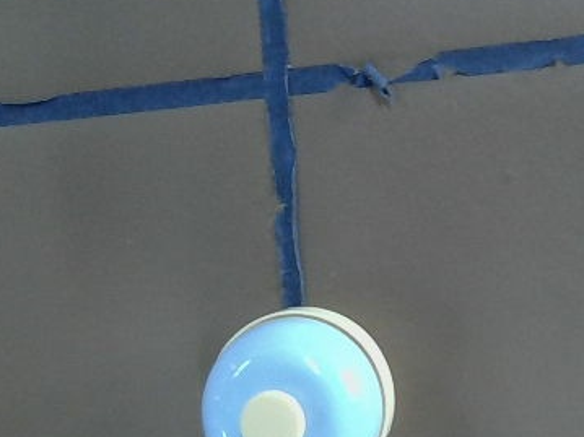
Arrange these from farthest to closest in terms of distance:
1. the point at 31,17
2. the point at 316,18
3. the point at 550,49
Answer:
the point at 31,17
the point at 316,18
the point at 550,49

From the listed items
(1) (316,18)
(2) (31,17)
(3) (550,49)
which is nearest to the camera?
(3) (550,49)

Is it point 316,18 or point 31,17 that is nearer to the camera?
point 316,18

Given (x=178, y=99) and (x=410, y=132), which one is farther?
(x=178, y=99)

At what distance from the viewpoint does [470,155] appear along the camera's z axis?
10.25 inches

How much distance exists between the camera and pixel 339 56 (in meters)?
0.274

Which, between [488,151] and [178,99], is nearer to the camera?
[488,151]

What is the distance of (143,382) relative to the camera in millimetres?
288

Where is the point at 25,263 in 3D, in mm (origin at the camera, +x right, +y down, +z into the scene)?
(-101, 18, 303)

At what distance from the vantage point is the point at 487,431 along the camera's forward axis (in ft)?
0.836

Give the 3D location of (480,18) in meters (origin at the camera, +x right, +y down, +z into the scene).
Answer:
(0.067, -0.071, 0.262)

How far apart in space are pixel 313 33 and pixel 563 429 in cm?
16.7

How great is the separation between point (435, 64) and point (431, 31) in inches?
0.47

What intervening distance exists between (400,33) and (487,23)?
0.031 m

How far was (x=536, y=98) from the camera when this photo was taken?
0.838 ft

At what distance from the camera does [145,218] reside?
0.954 ft

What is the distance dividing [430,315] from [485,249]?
31mm

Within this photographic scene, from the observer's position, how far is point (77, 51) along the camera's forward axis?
30.1cm

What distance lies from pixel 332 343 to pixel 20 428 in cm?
13.6

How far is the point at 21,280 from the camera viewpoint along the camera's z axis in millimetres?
303

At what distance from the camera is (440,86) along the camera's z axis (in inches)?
10.41

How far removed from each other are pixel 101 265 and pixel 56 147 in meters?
0.049

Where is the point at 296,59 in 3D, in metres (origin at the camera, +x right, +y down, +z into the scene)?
(0.002, -0.058, 0.279)
